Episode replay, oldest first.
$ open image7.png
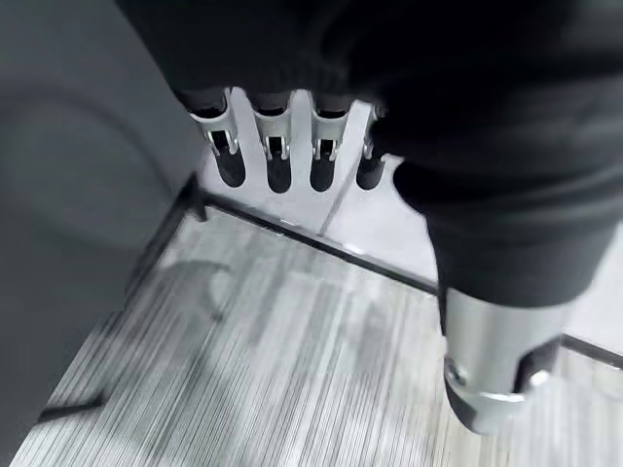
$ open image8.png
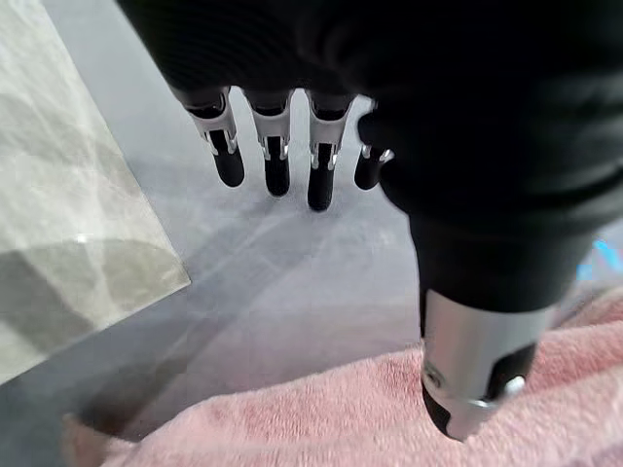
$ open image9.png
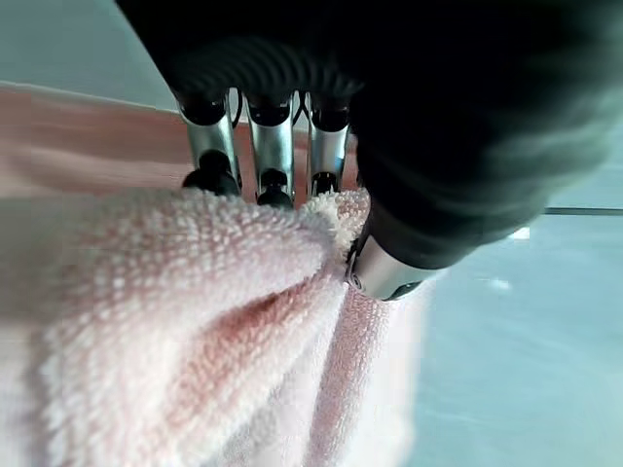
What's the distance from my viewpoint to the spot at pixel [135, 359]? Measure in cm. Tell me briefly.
Looks like 8.9 cm.
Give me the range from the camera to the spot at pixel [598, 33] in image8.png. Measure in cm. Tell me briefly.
The spot at pixel [598, 33] in image8.png sits about 4.0 cm away.
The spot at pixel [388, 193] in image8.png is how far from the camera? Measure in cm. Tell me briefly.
It's about 7.5 cm away.
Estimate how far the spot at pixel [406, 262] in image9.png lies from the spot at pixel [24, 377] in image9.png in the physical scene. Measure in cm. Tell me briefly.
Around 10.5 cm.
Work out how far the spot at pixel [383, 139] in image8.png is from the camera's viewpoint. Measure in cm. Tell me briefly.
Maybe 6.6 cm.
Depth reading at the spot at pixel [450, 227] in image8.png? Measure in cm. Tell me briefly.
I'd say 6.5 cm.
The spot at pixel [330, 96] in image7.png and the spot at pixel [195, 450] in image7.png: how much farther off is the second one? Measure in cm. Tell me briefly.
Estimated 39.4 cm.
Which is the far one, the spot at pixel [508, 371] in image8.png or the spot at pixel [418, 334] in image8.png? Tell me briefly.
I'd go with the spot at pixel [418, 334] in image8.png.
